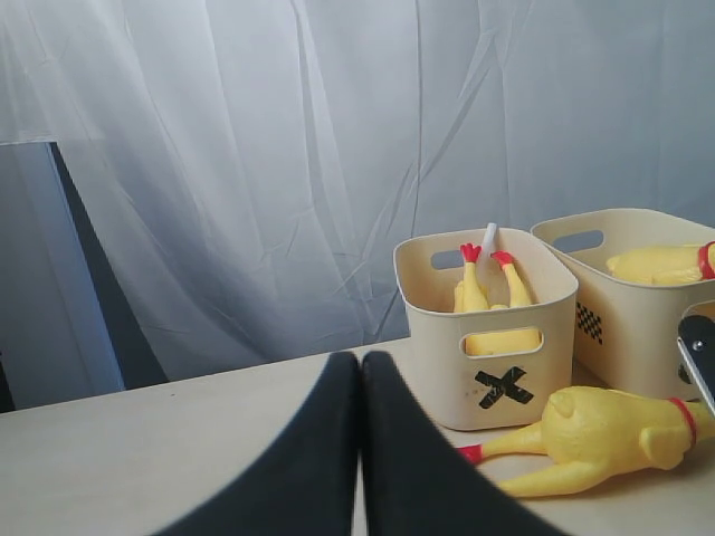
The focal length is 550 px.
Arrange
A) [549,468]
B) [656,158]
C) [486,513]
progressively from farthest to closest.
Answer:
[656,158]
[549,468]
[486,513]

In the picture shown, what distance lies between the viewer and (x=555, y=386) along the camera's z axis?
0.558 m

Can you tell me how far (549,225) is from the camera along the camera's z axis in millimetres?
771

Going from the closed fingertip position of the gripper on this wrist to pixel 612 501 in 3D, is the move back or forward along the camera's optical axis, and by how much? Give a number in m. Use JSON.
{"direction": "forward", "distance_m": 0.353}

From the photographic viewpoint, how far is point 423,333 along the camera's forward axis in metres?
0.551

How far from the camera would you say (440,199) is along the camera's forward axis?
0.879 metres

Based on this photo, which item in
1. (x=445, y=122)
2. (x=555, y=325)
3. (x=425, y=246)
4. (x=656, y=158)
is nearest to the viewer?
(x=555, y=325)

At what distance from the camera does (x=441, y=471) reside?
0.238 feet

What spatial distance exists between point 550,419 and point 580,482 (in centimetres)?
5.5

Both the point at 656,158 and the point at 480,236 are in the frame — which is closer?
the point at 480,236

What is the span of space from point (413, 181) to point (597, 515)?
526mm

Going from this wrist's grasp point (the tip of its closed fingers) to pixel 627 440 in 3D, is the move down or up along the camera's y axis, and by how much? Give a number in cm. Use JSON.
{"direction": "down", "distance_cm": 13.4}

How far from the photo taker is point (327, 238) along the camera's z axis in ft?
2.918

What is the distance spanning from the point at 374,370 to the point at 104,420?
2.250ft

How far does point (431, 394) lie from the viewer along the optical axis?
1.906 ft

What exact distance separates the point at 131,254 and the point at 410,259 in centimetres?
48.8

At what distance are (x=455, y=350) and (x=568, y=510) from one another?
16.2cm

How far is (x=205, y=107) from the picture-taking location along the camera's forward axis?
810 mm

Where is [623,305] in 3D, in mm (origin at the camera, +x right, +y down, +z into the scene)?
(267, 62, 553)

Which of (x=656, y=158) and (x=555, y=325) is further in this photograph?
(x=656, y=158)

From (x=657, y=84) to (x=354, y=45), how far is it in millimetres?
474

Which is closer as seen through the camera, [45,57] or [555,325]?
[555,325]

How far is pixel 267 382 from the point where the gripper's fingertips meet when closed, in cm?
62.8

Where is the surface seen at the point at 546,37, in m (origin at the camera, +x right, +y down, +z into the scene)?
(0.280, -0.301, 0.814)

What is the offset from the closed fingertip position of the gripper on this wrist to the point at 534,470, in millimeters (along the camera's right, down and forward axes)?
(164, 180, 397)

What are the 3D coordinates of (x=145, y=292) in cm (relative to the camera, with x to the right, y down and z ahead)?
(-36.5, 8.5, 95.9)

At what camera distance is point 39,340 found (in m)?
0.959
